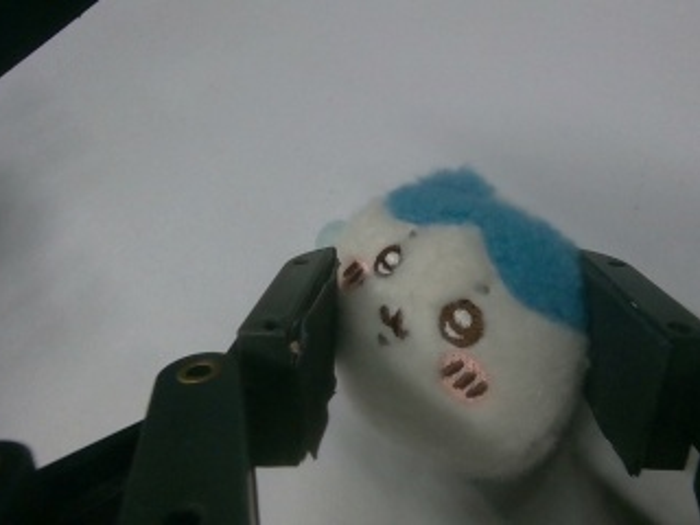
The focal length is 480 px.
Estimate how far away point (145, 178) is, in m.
0.195
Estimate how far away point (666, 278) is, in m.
0.113
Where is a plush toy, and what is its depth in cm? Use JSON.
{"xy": [460, 340], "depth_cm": 7.7}
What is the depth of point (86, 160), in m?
0.214
